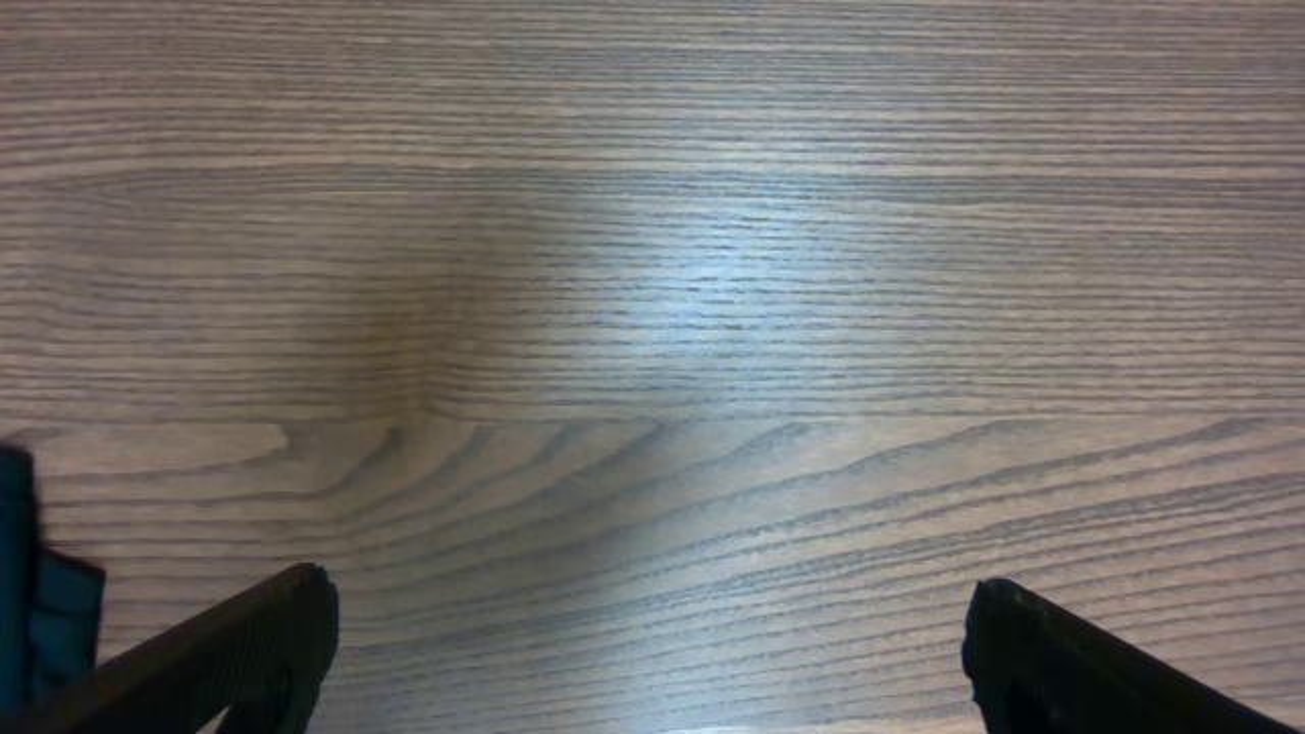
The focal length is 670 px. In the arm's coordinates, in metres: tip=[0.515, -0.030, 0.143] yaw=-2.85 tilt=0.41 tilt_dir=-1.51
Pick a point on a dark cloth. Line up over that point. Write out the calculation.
Dark cloth: pixel (51, 588)
Where the gripper would land: (613, 438)
Error right in the image ≈ -0.188 m
Error up in the image ≈ -0.049 m
Image right, in the arm's axes = (cos(yaw), sin(yaw)) = (cos(-2.85), sin(-2.85)) = (-0.958, -0.287)
Image up, in the arm's axes = (-sin(yaw), cos(yaw)) = (0.287, -0.958)
Move = error right × image right + error up × image up = -0.188 × (-0.958, -0.287) + (-0.049) × (0.287, -0.958) = (0.166, 0.101) m
Goal = tip + move = (0.515, -0.030) + (0.166, 0.101) = (0.681, 0.071) m
Length of the move = √(0.166² + 0.101²) = 0.194 m
Lined up before moving (within 0.02 m)? 0.194 ≥ 0.02, so no
